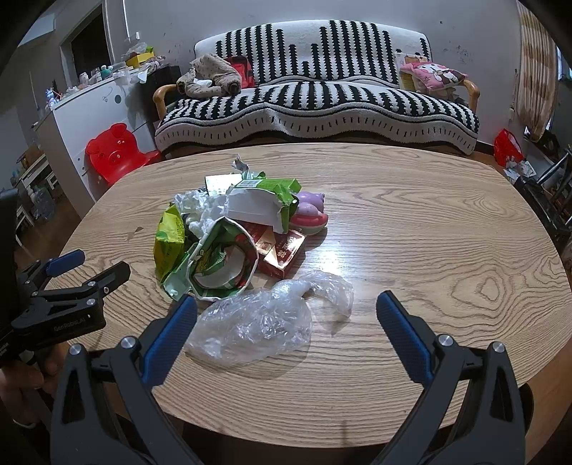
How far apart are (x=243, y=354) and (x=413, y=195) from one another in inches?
13.73

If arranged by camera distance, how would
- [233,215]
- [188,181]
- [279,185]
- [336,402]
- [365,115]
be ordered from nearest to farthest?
[336,402]
[279,185]
[233,215]
[188,181]
[365,115]

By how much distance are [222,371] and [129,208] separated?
1.359 feet

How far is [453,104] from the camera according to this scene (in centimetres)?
70.3

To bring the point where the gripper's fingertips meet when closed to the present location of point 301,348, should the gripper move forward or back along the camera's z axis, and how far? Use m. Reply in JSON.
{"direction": "forward", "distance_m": 0.063}

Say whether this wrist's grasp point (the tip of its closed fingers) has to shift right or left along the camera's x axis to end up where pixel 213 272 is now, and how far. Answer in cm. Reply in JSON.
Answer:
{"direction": "left", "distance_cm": 7.9}

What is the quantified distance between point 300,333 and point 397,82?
4.828 feet

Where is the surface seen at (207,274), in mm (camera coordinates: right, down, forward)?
(-85, 42, 220)

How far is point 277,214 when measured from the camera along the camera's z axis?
0.23 meters

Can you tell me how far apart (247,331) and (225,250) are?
0.298 ft

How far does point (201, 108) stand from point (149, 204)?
0.71 m

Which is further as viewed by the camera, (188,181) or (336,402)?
(188,181)

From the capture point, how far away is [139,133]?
123.1 cm

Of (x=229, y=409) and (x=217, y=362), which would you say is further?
(x=217, y=362)

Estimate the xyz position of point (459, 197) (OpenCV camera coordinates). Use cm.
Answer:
(32.5, -7.0, 31.6)

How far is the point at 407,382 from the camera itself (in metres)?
0.15

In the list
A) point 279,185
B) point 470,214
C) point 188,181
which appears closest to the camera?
point 279,185

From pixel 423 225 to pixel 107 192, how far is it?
2.549 ft

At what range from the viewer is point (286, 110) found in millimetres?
799

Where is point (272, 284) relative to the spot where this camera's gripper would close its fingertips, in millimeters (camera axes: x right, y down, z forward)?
(-18, 20, 116)

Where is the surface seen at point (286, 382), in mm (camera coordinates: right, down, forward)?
(-1, 136, 170)

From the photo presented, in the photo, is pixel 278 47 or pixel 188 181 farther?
pixel 278 47

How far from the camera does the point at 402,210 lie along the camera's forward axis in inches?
12.06

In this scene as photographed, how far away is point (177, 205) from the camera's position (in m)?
0.28

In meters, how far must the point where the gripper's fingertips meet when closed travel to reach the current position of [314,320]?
0.10

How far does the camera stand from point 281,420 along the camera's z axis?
0.14 metres

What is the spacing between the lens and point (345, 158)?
42.6cm
